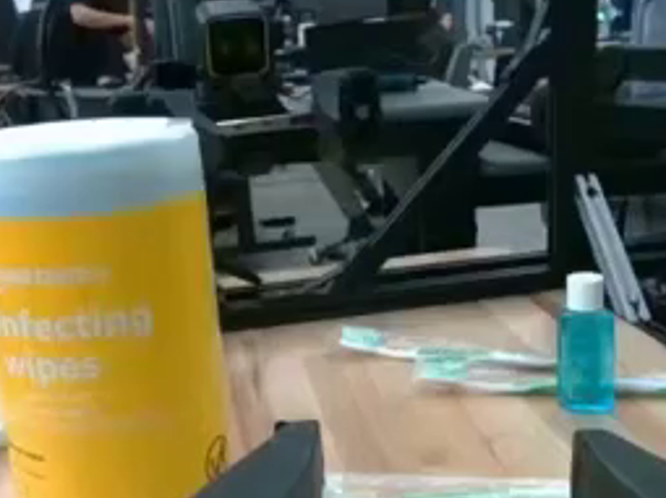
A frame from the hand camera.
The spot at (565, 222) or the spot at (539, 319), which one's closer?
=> The spot at (539, 319).
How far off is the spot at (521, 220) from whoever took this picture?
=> 81.2 centimetres.
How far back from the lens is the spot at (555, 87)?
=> 67.5 centimetres.
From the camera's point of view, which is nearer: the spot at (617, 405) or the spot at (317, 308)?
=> The spot at (617, 405).
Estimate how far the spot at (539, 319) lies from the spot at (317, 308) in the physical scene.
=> 15.7 centimetres.
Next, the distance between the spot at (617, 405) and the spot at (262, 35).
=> 32.1 centimetres.
